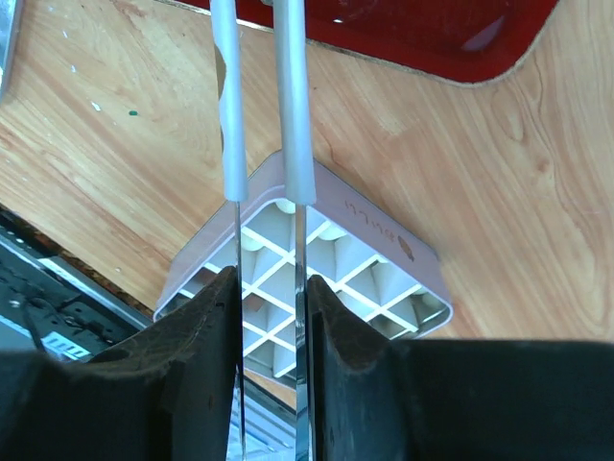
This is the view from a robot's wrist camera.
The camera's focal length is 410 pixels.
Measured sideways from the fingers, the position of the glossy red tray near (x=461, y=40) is 0.106 metres to the right.
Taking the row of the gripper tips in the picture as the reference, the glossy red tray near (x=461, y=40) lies above it.
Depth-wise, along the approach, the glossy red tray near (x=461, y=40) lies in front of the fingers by 0.157 metres.
